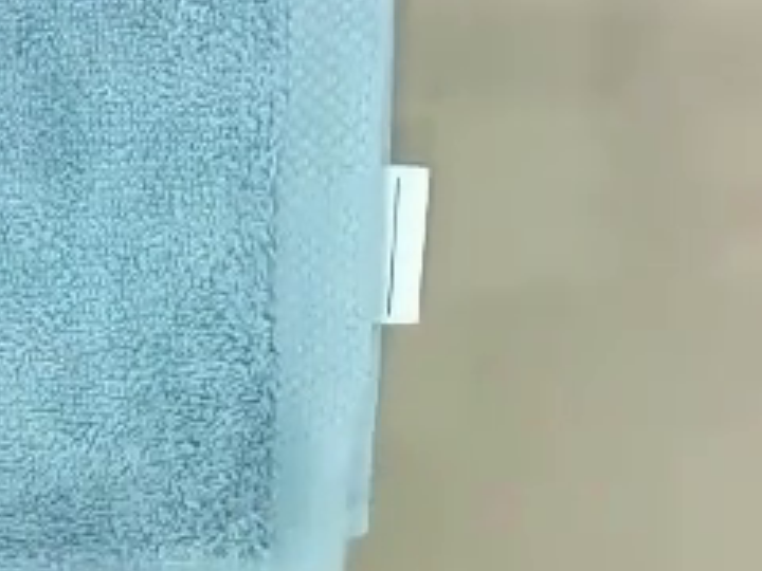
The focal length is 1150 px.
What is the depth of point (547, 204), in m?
0.215
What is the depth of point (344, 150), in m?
0.205
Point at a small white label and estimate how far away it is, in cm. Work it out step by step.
Pixel: (407, 252)
Edge pixels: (402, 325), (409, 167)
Size in pixels = sqrt((409 - 402)**2 + (325 - 167)**2) = 158 px
Physical size ~ 3.1 cm
Distance = focal length * physical size / size in pixels = 1150 * 3.1 / 158 = 22.6 cm
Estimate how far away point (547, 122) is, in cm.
20.9
